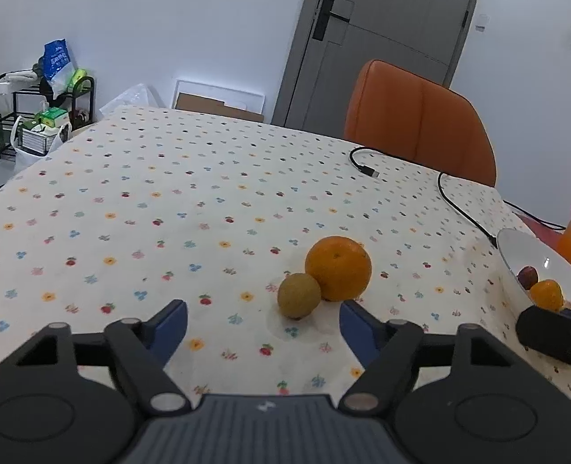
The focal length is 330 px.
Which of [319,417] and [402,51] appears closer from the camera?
[319,417]

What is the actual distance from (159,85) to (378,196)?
150.8cm

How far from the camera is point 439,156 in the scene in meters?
0.714

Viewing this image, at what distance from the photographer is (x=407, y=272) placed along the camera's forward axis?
0.855ft

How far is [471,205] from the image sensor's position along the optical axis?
445mm

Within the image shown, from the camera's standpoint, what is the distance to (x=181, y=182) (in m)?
0.282

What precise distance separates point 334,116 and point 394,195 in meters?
1.359

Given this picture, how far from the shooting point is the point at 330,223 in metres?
0.290

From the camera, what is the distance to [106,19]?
122.9 cm

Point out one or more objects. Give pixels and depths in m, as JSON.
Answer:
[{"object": "round orange fruit", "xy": [338, 268], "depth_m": 0.194}]

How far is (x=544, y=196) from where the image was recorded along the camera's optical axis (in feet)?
2.941

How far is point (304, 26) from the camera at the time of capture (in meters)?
1.353

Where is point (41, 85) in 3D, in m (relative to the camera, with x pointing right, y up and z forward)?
(-1.243, 0.755, 1.232)

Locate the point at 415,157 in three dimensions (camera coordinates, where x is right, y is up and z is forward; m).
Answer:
(0.304, 0.171, 0.713)

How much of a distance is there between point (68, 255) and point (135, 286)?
0.052 meters

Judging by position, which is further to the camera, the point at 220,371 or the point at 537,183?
the point at 537,183

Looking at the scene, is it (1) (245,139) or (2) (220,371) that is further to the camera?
(1) (245,139)

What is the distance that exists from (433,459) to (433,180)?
0.511m
